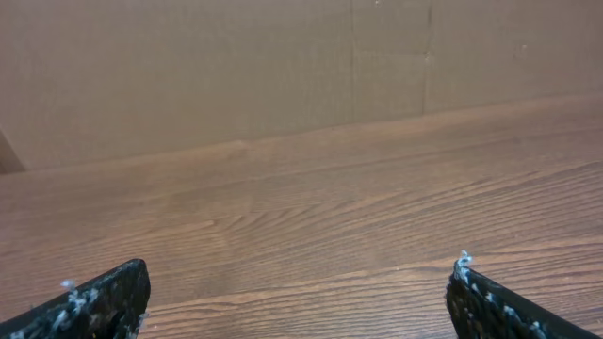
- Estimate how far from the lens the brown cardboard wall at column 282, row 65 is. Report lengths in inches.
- 22.3 inches.
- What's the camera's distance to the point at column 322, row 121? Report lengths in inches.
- 24.7 inches.
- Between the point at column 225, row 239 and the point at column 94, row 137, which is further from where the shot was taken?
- The point at column 94, row 137.
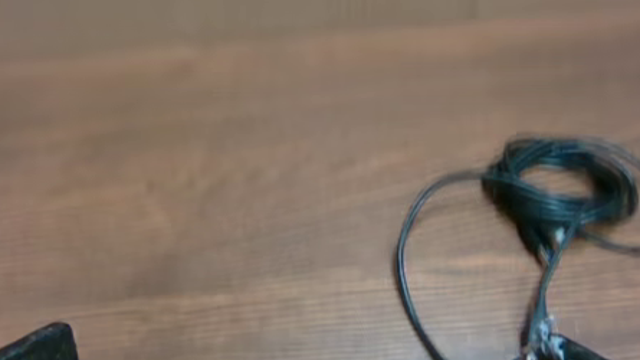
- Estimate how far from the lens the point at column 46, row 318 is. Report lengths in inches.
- 12.4 inches.
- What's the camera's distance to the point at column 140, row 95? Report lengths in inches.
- 20.2 inches.
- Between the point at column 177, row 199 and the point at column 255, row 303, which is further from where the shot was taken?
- The point at column 177, row 199.
